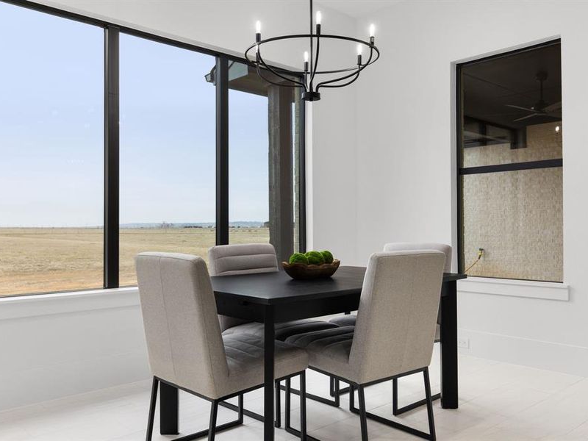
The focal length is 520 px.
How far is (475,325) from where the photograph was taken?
400cm

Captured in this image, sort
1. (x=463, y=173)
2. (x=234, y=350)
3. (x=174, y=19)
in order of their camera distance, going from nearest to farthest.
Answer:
(x=234, y=350), (x=174, y=19), (x=463, y=173)

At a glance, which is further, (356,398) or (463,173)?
(463,173)

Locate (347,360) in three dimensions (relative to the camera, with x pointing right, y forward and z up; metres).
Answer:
(0.22, 2.19, -0.59)

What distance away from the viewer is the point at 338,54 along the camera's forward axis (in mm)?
4698

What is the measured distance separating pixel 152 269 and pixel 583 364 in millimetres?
2896

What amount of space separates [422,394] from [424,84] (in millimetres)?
2496

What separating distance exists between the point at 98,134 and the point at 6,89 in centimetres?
57

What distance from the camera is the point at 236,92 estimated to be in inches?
159

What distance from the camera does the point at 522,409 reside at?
282 cm

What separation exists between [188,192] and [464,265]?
7.35ft

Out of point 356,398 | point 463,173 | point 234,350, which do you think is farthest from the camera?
point 463,173

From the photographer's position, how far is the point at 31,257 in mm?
3010

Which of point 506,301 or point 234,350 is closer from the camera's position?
point 234,350

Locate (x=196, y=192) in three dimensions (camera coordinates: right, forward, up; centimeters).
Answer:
(-71, 378, 20)

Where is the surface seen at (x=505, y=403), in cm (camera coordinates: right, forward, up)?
(117, 293, -102)

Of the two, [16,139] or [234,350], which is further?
[16,139]

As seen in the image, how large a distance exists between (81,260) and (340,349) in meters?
1.81

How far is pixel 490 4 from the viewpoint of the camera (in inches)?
154

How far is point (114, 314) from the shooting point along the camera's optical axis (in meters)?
3.21

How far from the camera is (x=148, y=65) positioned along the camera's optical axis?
3.54 metres

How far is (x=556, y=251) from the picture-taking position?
3.67 m

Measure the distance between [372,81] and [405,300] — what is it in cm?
296
